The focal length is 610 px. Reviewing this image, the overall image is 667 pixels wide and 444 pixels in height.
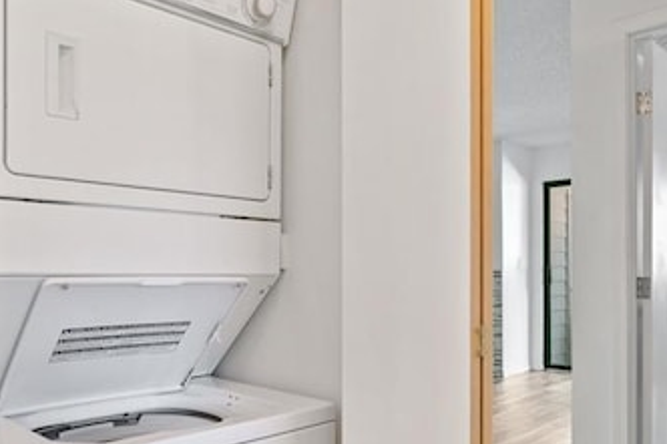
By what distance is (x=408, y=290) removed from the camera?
1.26 metres

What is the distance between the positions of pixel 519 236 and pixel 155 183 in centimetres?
617

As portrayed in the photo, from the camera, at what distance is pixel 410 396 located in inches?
48.9

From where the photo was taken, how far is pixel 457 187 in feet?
4.08

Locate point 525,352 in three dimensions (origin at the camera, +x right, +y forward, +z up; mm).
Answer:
(2234, 7022, -1534)

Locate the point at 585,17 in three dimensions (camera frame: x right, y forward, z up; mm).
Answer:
(1134, 2858, 910)

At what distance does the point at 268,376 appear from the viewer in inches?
64.3

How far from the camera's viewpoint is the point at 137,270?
1.32m

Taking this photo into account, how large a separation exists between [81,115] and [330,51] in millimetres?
622

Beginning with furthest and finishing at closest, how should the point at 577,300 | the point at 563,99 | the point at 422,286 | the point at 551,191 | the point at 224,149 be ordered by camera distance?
1. the point at 551,191
2. the point at 563,99
3. the point at 577,300
4. the point at 224,149
5. the point at 422,286

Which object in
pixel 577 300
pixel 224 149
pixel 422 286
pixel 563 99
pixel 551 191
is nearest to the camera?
pixel 422 286

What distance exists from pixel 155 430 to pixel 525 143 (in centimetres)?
621

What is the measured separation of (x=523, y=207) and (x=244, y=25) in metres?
6.03

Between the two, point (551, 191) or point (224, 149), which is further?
point (551, 191)

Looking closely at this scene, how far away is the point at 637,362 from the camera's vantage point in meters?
2.62

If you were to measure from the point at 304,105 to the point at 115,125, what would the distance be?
0.50 m

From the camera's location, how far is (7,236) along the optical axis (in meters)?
1.14

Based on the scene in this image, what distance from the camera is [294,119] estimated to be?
1644 millimetres

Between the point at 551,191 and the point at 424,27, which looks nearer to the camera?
the point at 424,27

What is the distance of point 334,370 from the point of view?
1.46 m

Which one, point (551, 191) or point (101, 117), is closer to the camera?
point (101, 117)

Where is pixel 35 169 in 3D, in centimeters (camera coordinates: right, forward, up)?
(-57, 119, 10)

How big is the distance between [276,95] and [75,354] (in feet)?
2.67
